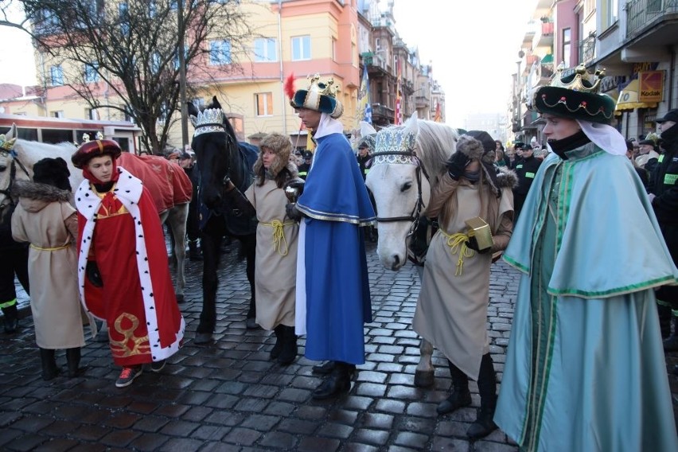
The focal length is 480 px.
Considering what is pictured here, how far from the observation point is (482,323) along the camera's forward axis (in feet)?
10.2

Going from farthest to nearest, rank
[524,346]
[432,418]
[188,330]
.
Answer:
[188,330] > [432,418] > [524,346]

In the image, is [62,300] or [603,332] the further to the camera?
[62,300]

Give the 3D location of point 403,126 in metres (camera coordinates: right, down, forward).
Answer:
(0.45, -0.70, 3.38)

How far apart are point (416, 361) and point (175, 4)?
548 inches

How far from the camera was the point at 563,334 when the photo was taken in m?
2.45

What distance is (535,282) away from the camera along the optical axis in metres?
2.68

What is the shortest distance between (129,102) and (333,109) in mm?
14248

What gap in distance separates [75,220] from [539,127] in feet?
134

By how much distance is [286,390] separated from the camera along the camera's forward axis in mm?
3885

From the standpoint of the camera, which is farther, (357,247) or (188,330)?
(188,330)

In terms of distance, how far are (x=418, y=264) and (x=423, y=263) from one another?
78 mm

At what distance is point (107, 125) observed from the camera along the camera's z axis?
16.4m

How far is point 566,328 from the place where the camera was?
95.7 inches

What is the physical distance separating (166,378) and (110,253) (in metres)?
1.19

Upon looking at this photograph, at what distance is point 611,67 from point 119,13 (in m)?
15.7

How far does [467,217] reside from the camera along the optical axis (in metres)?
3.19

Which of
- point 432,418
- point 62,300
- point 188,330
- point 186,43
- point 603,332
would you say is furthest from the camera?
point 186,43

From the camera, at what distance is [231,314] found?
19.5 ft

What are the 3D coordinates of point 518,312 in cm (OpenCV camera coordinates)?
(103, 49, 276)

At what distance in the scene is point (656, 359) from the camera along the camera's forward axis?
2.27 meters

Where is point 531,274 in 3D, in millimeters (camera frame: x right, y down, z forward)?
(1077, 273, 2686)
